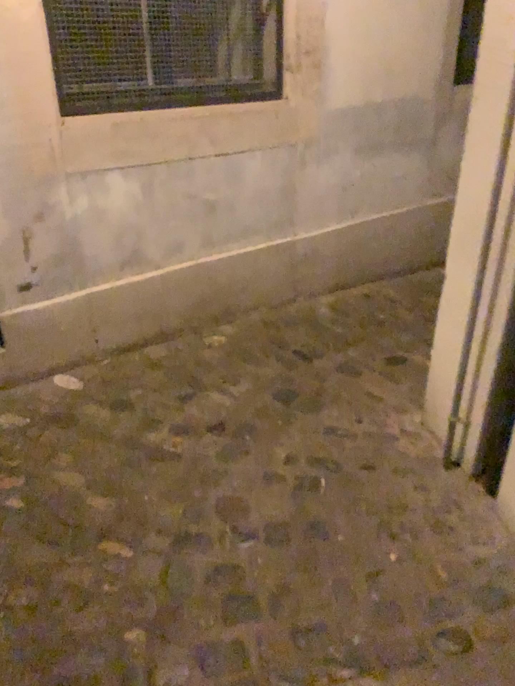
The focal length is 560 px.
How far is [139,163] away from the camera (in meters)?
2.16

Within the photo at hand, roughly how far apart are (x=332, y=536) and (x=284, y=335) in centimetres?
120

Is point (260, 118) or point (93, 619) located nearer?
point (93, 619)

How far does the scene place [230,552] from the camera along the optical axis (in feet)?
4.95

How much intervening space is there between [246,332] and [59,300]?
0.86 metres

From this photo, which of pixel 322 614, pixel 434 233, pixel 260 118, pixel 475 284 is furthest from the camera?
pixel 434 233

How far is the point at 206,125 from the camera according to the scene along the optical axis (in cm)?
230

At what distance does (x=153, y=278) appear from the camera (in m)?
2.36

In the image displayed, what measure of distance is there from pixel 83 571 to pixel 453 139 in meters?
3.04

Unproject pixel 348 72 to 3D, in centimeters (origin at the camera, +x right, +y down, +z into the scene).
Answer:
(44, -125, 266)

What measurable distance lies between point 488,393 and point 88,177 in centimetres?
154

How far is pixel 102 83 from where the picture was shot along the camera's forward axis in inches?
80.3

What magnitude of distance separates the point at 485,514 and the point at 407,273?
2154 millimetres

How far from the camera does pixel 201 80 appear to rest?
2.31 metres

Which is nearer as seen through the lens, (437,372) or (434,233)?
(437,372)

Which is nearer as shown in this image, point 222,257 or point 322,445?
point 322,445

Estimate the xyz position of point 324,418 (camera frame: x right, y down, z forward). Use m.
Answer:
(0.25, 0.30, 2.03)

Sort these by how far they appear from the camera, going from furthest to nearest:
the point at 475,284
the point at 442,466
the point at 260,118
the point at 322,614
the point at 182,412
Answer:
the point at 260,118
the point at 182,412
the point at 442,466
the point at 475,284
the point at 322,614

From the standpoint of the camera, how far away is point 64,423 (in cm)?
197

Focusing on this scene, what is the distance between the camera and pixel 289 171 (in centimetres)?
266

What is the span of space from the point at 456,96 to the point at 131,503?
289cm

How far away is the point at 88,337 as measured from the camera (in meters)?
2.27

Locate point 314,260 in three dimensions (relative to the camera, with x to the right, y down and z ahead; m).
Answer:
(0.30, -0.40, 2.95)
